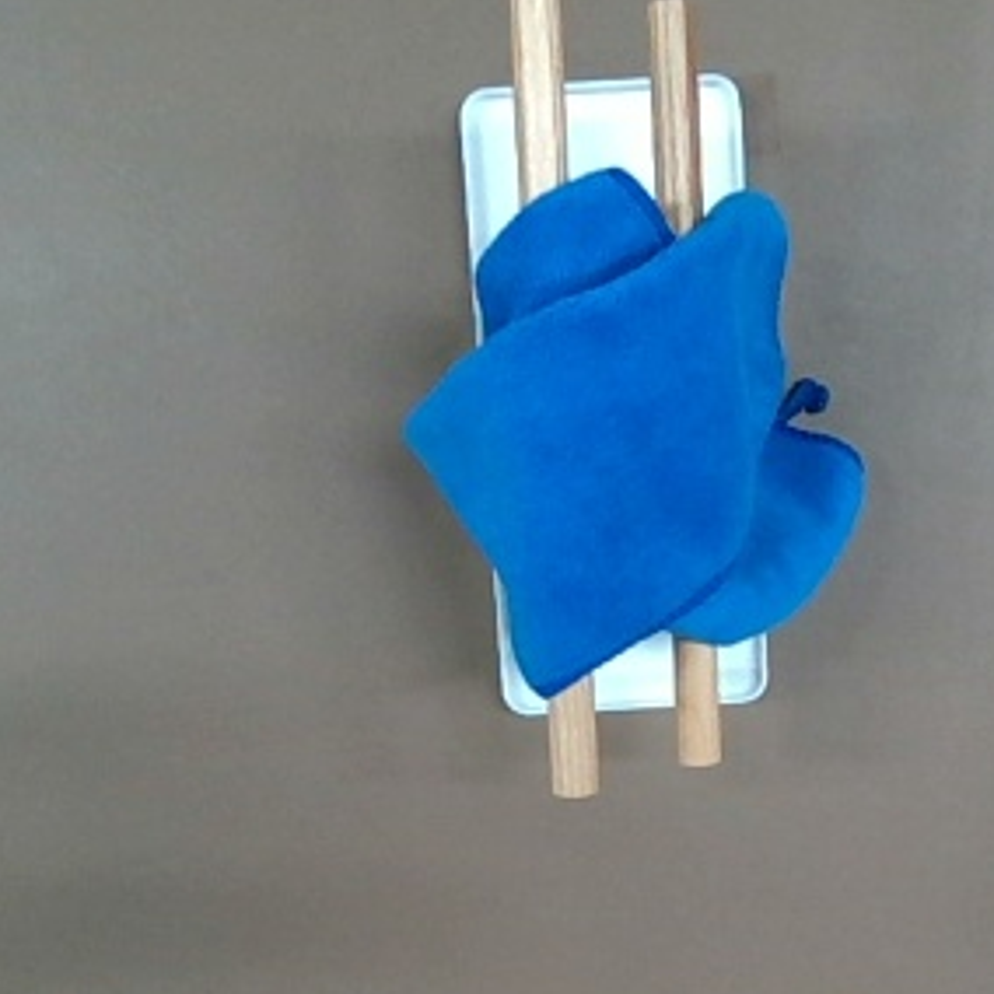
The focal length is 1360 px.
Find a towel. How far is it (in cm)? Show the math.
Pixel: (614, 446)
Edges: (552, 193), (693, 637)
Size in the image = √((693 - 552)² + (637 - 193)²) = 466 px
Actual size ≈ 14.0 cm
Distance = focal length × actual size / size in the image = 1360 × 14.0 / 466 = 40.9 cm
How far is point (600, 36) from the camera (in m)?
0.511
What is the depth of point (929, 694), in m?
0.546
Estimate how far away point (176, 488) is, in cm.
53.5
